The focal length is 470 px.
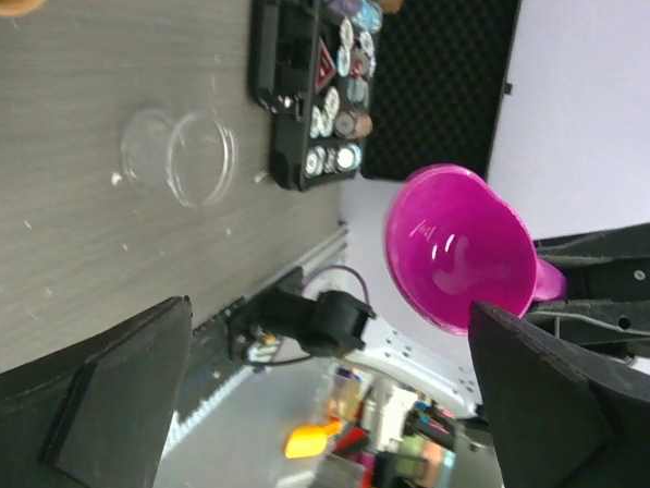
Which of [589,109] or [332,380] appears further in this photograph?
[332,380]

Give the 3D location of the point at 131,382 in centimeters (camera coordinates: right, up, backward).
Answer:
(-4.3, -3.1, -10.5)

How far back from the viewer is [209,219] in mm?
533

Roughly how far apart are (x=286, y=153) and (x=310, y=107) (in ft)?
0.213

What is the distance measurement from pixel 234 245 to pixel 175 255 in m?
0.109

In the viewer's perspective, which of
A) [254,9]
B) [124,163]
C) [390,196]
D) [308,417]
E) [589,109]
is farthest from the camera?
[308,417]

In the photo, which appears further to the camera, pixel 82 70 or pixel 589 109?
pixel 589 109

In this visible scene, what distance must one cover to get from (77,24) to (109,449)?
0.342 meters

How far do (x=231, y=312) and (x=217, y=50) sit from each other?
31.3cm

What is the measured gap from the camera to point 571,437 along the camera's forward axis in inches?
3.23

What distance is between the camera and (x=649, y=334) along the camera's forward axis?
0.284 metres

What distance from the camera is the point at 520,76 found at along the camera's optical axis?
29.04 inches

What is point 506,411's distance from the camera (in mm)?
113

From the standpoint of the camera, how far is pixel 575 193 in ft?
2.503

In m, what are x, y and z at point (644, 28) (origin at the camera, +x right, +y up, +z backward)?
(0.456, 0.307, -0.654)

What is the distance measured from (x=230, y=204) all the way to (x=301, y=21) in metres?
0.230

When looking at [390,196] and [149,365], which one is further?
[390,196]

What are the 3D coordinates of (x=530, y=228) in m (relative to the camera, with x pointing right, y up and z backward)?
(0.359, 0.027, -0.809)

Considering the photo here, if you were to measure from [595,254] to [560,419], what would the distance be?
0.818 ft

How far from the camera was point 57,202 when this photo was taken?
35.4 cm

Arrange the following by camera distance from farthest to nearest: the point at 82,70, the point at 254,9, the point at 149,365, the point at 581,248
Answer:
1. the point at 254,9
2. the point at 82,70
3. the point at 581,248
4. the point at 149,365

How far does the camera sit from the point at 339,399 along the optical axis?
1.060 m

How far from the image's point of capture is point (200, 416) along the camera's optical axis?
0.591 metres
